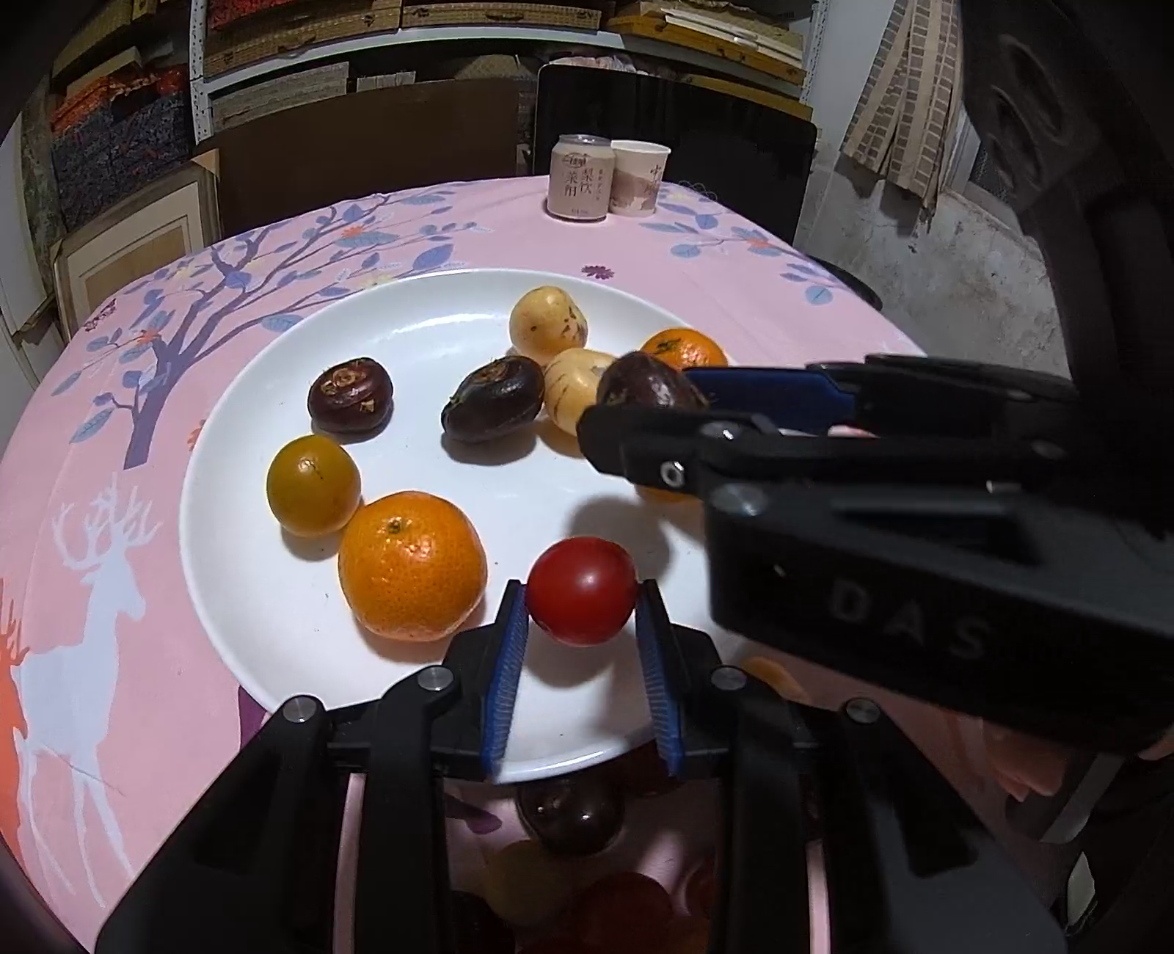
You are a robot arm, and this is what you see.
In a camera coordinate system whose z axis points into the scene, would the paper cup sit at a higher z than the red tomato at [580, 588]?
yes

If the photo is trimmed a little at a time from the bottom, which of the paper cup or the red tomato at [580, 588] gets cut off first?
the red tomato

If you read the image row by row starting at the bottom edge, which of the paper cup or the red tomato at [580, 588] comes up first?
the red tomato

